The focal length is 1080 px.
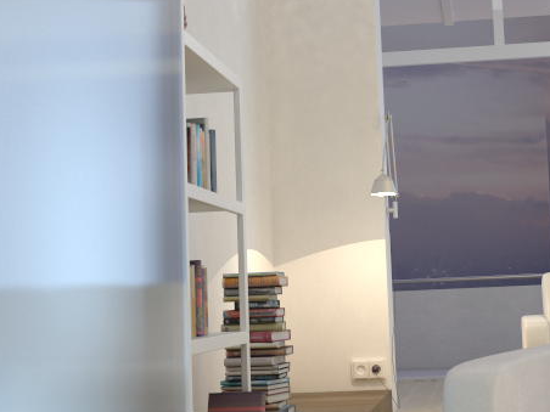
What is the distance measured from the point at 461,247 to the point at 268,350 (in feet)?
35.3

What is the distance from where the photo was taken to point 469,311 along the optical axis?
10.2m

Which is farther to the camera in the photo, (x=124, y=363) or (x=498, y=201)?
(x=498, y=201)

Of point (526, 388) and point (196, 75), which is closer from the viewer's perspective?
point (526, 388)

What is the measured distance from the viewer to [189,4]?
512cm

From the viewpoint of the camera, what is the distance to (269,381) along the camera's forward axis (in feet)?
15.0

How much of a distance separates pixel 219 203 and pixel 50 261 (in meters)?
1.97

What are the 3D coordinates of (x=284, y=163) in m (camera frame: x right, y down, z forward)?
(0.06, -0.27, 6.86)

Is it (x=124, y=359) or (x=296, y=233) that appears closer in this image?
(x=124, y=359)

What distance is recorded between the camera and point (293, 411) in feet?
15.5

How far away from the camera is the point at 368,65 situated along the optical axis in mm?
6807

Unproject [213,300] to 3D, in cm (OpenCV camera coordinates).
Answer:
(-29, 46, 531)

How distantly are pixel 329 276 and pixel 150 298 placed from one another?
468cm

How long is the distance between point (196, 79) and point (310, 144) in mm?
3070

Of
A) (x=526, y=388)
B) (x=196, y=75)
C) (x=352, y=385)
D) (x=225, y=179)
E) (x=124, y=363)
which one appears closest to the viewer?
(x=124, y=363)

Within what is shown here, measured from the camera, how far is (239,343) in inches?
149

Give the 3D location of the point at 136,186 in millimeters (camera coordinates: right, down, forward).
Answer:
(-257, -37, 2062)

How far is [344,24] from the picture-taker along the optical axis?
686cm

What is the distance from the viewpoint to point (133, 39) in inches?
81.9

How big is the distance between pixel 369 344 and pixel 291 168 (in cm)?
121

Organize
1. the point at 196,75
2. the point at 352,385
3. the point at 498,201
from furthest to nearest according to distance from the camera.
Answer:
1. the point at 498,201
2. the point at 352,385
3. the point at 196,75

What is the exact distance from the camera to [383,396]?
20.2 ft

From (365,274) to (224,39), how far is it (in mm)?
1801
